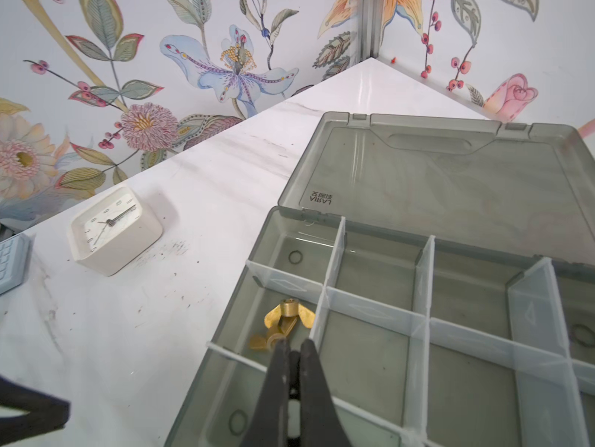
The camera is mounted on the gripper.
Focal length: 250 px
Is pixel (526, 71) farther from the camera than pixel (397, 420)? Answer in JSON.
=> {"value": true}
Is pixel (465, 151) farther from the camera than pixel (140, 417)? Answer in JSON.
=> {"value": true}
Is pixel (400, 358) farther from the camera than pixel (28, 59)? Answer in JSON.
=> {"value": false}
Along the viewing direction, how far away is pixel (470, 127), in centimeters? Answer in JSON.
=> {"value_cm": 32.7}
